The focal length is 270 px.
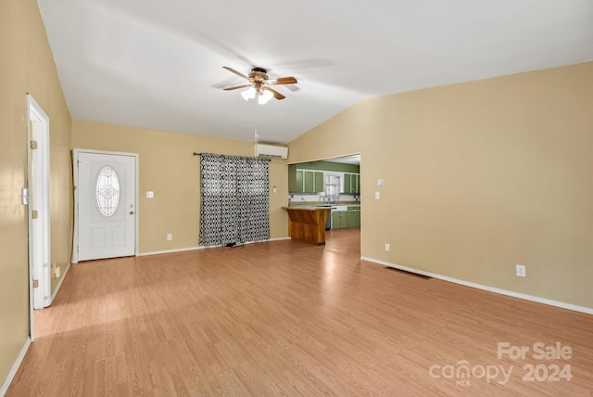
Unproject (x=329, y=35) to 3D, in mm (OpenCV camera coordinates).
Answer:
(339, -1675, 2762)

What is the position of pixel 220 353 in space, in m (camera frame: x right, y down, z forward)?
(-0.60, 1.21, 2.09)

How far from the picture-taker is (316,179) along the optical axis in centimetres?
884

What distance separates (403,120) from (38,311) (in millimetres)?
5327

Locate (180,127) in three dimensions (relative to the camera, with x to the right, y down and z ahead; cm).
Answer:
(-239, -146, 552)

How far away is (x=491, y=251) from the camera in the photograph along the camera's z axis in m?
3.47

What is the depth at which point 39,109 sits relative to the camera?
8.34 ft

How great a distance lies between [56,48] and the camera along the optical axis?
3053 mm

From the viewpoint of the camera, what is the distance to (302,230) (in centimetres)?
713

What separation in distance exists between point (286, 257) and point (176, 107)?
11.1 ft

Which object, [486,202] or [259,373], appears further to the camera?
[486,202]

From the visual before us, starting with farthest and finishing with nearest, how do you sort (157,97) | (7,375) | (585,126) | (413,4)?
(157,97)
(585,126)
(413,4)
(7,375)

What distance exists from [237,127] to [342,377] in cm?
510

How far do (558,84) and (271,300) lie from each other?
4.05m

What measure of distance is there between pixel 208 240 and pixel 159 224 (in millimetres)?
1072

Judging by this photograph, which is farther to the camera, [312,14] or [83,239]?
[83,239]

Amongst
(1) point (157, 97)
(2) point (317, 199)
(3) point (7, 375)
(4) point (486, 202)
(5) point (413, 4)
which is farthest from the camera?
(2) point (317, 199)

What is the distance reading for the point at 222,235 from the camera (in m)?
6.26

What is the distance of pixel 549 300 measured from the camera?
3047 mm

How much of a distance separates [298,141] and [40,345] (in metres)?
5.70

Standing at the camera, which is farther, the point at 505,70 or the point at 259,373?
the point at 505,70

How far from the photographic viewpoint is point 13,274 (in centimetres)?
185

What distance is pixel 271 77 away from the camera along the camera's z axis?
3814 millimetres
